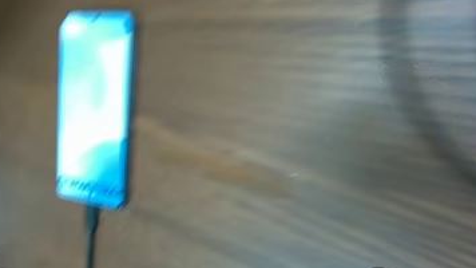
the phone at (96, 31) end-to-end length	16 centimetres.
